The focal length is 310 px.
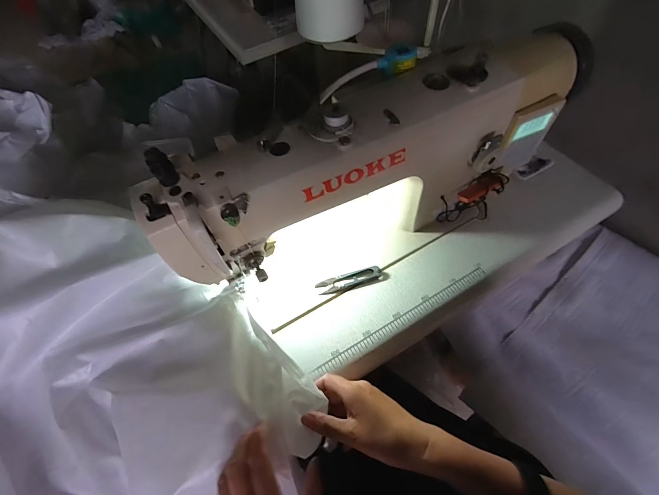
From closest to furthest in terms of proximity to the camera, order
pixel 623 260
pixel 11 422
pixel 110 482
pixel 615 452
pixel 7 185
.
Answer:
pixel 110 482
pixel 11 422
pixel 615 452
pixel 623 260
pixel 7 185

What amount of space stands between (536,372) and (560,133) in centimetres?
83.2

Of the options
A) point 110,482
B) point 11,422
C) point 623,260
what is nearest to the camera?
point 110,482

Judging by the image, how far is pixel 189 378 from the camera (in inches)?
14.78

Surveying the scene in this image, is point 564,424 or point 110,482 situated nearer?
point 110,482

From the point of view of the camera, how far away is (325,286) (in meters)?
0.468

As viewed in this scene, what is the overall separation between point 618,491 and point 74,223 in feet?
3.261

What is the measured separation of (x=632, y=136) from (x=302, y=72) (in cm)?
149.5

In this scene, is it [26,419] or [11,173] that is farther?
[11,173]

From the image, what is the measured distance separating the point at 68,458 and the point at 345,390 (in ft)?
1.061

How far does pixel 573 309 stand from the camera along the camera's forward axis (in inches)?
24.79

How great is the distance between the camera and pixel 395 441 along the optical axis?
30.9 cm

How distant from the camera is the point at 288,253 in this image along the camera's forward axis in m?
0.532

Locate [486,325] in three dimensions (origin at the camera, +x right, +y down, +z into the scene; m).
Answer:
(0.338, 0.167, 0.662)

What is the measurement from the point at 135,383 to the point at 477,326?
2.089 ft

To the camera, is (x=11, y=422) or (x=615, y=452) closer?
(x=11, y=422)

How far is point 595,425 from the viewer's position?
55.7 cm

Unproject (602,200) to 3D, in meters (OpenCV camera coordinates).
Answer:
(0.495, -0.086, 0.557)

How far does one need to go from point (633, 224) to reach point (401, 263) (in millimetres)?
1035

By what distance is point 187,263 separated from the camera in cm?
31.2

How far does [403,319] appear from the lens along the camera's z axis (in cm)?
43.6

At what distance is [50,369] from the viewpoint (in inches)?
15.81

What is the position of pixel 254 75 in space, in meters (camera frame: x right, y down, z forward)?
(-0.448, -1.036, 1.848)
